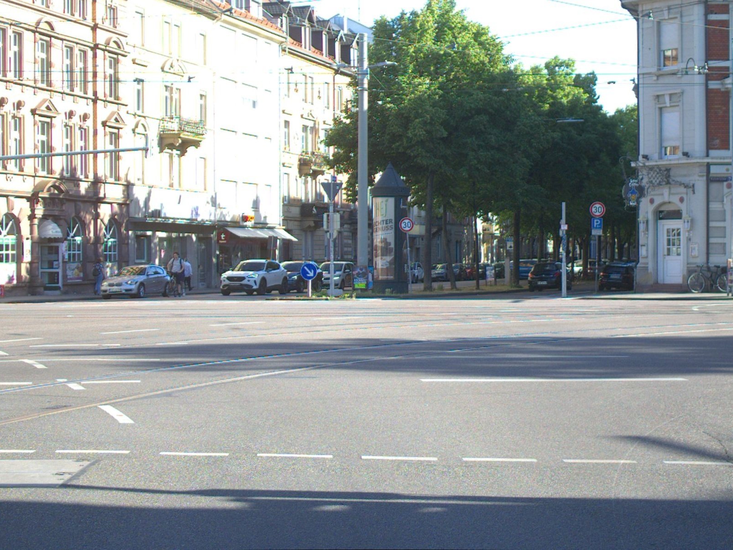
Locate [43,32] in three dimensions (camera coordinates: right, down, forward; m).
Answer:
(-13.92, -10.38, 67.50)

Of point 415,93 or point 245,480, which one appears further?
point 415,93

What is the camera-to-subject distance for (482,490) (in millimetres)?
9611

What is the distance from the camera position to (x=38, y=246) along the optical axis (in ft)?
220

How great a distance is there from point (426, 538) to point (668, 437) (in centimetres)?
480

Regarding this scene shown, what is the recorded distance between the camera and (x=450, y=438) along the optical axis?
12167 mm

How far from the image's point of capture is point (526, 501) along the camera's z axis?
9304 millimetres

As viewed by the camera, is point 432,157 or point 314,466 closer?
point 314,466

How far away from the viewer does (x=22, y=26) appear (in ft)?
215

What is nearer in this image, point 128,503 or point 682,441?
point 128,503

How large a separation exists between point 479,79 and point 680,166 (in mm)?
15597

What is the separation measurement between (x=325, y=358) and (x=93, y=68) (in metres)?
54.7

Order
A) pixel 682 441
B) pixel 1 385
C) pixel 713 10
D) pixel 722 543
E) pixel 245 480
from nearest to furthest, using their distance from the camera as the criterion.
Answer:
pixel 722 543 < pixel 245 480 < pixel 682 441 < pixel 1 385 < pixel 713 10

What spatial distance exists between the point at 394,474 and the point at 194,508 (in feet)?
5.99

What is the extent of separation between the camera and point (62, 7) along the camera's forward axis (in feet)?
226

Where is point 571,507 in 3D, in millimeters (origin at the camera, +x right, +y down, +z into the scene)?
(1180, 1330, 9049)

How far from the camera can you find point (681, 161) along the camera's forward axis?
2300 inches

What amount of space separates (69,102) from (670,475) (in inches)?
2424

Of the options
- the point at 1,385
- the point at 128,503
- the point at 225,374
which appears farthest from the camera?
the point at 225,374

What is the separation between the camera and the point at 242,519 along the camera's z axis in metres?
8.45

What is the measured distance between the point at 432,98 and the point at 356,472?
5650cm

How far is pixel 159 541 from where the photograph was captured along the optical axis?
793 cm

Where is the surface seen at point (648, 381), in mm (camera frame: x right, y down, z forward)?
(3088, 1158, 17219)
